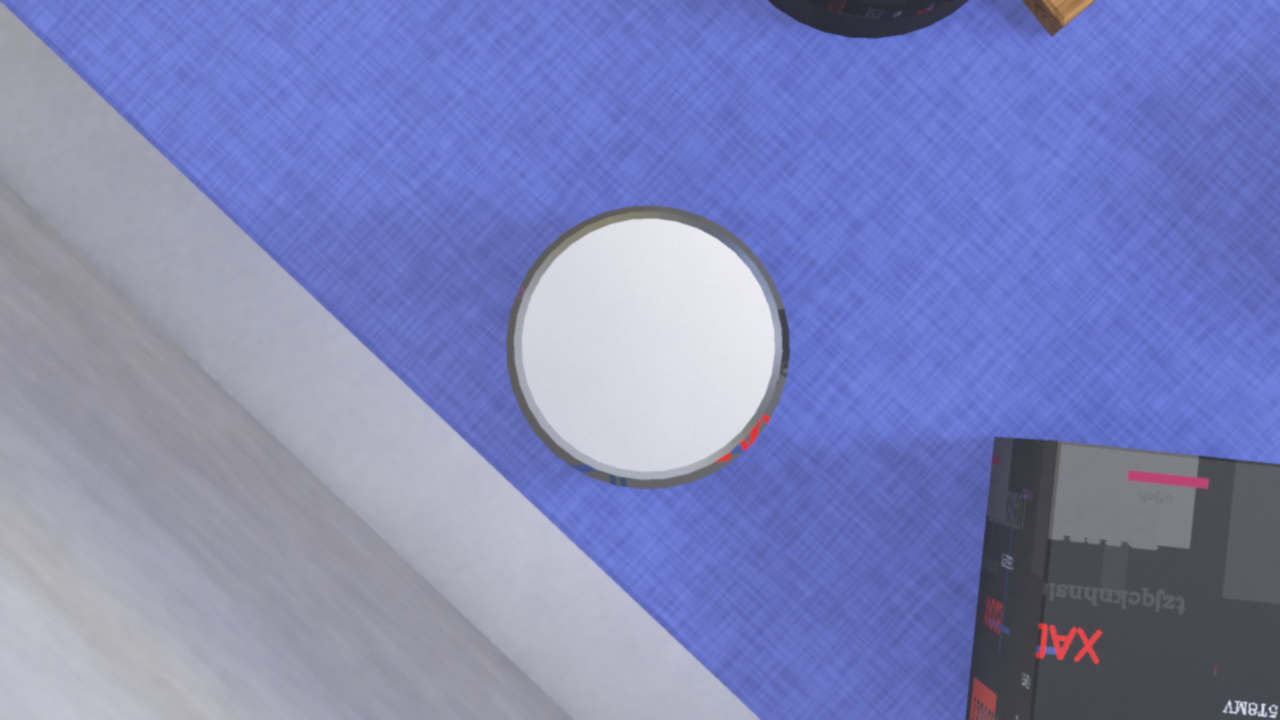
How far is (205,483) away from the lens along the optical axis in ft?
3.807

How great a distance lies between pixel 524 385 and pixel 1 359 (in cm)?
41.6

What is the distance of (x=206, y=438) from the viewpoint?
1.283 metres

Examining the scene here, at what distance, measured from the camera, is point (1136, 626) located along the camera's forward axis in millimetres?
647

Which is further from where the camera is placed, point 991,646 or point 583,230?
point 991,646

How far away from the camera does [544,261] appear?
26.02 inches

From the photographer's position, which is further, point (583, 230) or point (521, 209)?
point (521, 209)

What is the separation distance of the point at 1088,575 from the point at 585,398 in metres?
0.129

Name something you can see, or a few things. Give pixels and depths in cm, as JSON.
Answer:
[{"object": "jar", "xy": [648, 347], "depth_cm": 65.9}]

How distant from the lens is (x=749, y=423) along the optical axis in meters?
0.659

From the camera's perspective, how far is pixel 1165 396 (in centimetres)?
76.8

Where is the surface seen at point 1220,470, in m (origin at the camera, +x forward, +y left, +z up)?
(0.648, -0.140, -0.027)

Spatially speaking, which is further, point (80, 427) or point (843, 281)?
point (80, 427)

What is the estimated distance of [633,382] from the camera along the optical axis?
2.160ft

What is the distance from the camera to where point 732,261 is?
659 millimetres

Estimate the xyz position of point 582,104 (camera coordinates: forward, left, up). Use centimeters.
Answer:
(77.0, 1.6, 7.3)

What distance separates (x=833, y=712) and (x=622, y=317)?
6.52 inches
